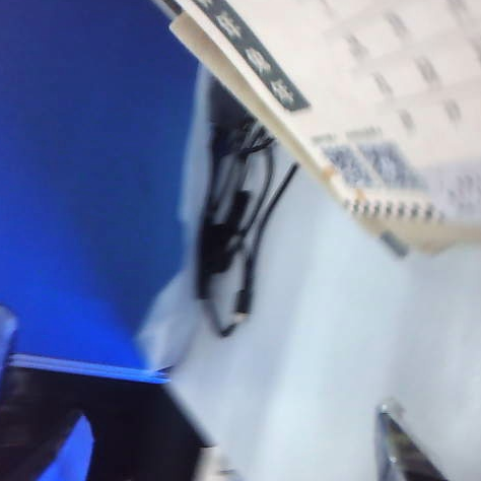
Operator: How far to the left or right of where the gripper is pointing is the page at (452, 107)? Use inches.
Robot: Close to 1.8 in right.
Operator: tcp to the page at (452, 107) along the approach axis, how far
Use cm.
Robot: Around 3.4 cm forward.
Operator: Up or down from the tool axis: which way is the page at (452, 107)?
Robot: Move up.
